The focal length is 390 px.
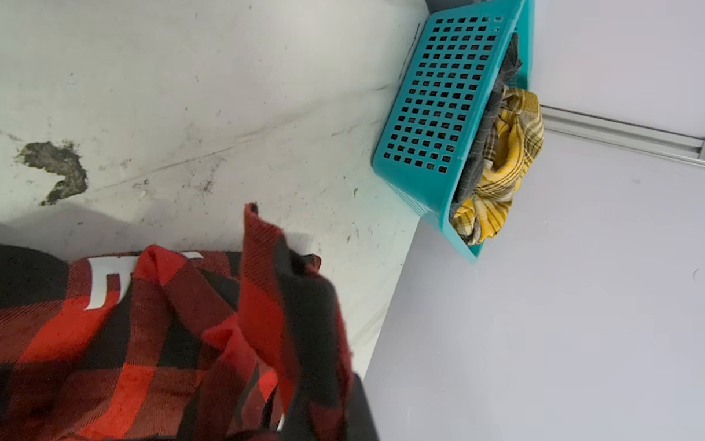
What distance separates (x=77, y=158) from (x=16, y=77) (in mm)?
41

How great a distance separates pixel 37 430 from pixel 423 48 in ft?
1.41

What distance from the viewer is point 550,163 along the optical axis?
26.68 inches

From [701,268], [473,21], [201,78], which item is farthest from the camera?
[701,268]

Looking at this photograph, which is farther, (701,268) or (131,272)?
(701,268)

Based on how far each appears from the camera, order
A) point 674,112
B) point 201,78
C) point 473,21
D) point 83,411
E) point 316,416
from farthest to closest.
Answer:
point 674,112 > point 473,21 > point 201,78 > point 83,411 > point 316,416

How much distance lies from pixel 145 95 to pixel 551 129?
670 millimetres

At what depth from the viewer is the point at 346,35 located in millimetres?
321

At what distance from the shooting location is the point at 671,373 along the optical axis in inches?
23.49

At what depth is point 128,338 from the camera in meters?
0.19

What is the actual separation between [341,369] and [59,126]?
0.16 metres

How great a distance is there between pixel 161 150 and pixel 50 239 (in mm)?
65

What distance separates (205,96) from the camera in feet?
0.73

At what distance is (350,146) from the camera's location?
0.39 meters

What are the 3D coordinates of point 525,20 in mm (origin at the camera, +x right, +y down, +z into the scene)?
(195, -212, 430)

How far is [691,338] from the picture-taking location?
1.940 feet

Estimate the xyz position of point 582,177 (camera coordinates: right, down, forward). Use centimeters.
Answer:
(37.6, -7.0, 65.9)

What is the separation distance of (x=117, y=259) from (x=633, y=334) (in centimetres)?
68.8

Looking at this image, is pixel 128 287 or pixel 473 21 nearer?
pixel 128 287

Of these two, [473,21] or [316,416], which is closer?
[316,416]

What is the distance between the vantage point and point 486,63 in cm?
38.0

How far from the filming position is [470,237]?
610 mm

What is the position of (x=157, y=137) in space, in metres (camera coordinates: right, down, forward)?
(-0.107, -0.043, 0.204)
